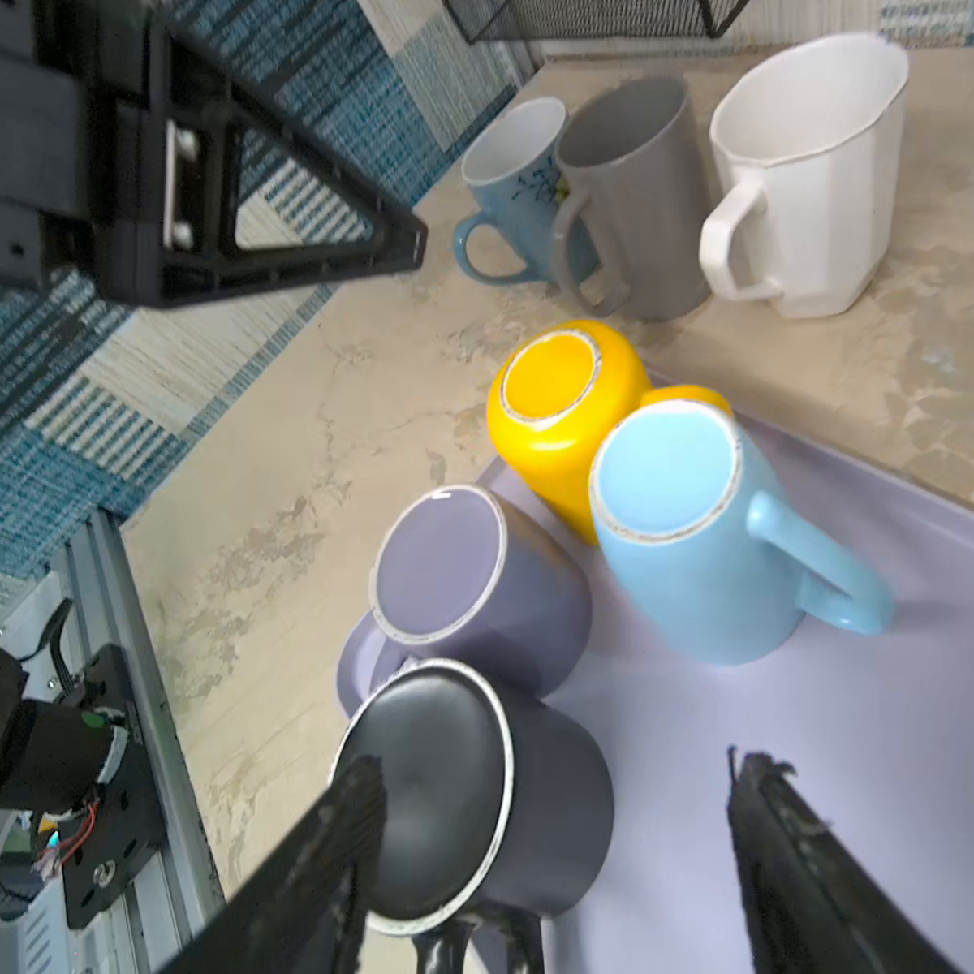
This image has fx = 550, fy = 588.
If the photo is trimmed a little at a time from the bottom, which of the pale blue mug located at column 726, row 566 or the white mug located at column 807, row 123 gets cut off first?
The pale blue mug

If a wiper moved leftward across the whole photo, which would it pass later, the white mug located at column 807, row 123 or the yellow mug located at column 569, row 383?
The yellow mug

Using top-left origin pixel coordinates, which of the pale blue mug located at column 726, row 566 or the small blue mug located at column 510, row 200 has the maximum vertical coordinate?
The pale blue mug

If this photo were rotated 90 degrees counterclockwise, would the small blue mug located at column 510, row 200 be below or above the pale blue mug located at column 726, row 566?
Below

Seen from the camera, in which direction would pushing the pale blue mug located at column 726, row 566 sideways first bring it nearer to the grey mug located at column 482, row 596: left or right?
Left

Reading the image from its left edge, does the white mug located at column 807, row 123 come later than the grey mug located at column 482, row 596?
Yes

